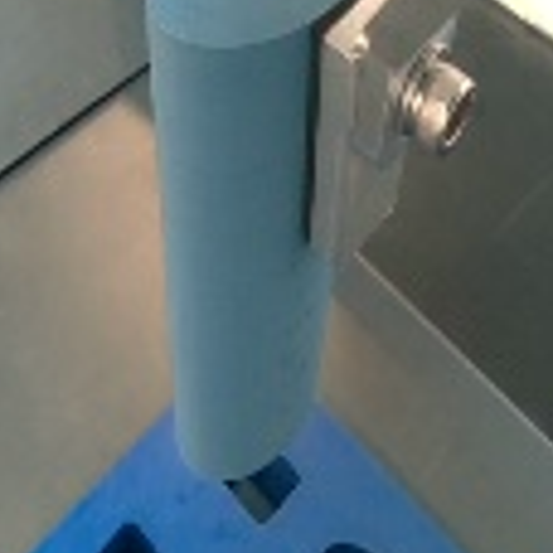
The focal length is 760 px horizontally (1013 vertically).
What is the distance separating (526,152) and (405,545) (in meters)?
0.169

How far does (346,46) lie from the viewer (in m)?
0.107

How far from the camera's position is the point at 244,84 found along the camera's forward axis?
0.361 ft

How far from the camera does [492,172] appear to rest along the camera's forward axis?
0.424m

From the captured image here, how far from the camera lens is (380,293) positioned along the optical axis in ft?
1.616

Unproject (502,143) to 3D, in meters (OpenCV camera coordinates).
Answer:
(0.121, -0.054, 0.415)

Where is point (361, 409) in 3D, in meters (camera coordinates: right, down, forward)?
(0.050, 0.059, 0.450)

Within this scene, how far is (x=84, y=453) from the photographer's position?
1.409ft

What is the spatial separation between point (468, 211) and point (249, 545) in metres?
0.195

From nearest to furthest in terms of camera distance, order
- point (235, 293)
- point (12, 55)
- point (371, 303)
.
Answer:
point (235, 293) → point (371, 303) → point (12, 55)

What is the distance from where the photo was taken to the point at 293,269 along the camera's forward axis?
13.8 centimetres

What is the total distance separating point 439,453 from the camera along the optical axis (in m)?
0.436

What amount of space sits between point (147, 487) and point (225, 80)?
11.03 inches

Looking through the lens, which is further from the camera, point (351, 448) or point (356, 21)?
point (351, 448)

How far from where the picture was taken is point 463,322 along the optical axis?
0.465m

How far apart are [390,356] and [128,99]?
0.839 ft

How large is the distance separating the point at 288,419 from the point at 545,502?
0.302m

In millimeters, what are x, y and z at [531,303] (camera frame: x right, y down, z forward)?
(142, 12, 429)

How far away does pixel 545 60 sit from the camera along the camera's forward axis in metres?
0.387

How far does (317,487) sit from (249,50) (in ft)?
0.924

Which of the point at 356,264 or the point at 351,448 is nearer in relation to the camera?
the point at 351,448

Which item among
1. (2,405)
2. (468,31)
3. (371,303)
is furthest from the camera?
(371,303)

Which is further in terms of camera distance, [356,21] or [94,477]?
[94,477]
